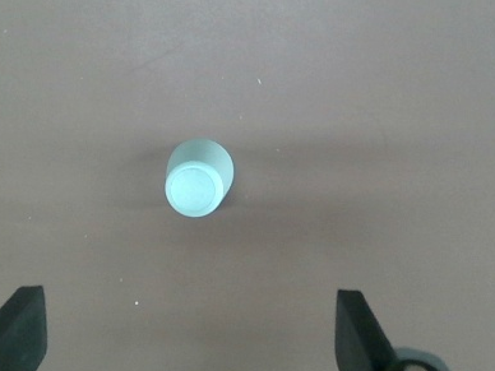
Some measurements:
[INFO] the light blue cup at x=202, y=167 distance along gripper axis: 31.5cm.
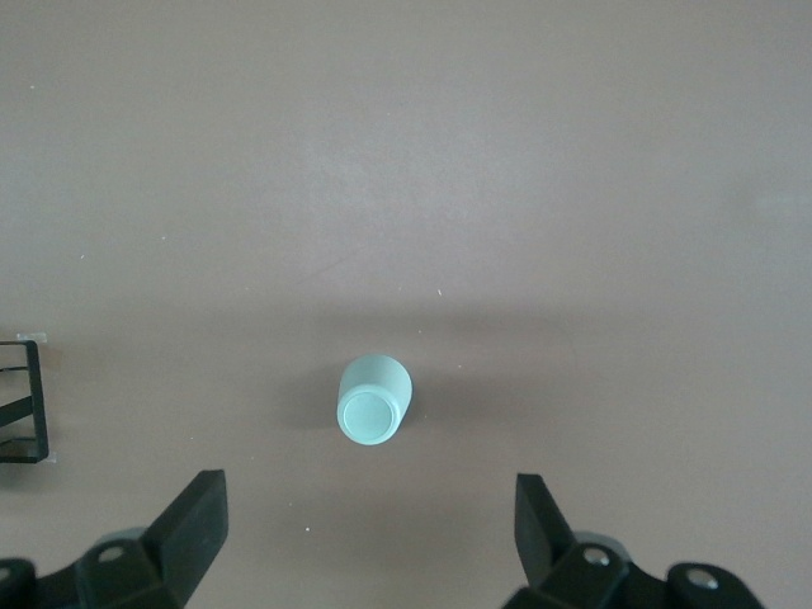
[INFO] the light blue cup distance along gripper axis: 27.6cm.
